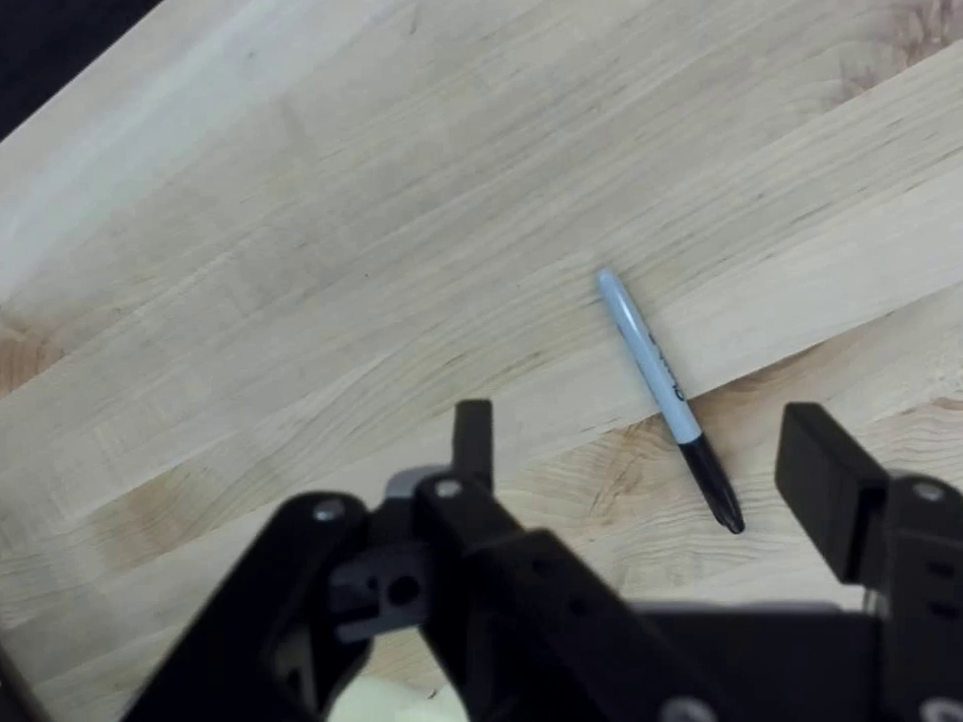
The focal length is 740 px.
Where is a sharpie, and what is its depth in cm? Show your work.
Location: (644, 349)
Opposite edges: (602, 268), (739, 533)
Apparent span = √((739 − 602)² + (533 − 268)²) = 298 px
Actual span ≈ 13.9 cm
Depth = focal length × actual span / apparent span = 740 × 13.9 / 298 = 34.5 cm
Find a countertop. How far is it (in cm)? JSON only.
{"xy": [306, 274], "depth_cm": 37.0}
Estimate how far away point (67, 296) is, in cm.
41.0
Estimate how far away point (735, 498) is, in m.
0.345
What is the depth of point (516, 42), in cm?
31.4
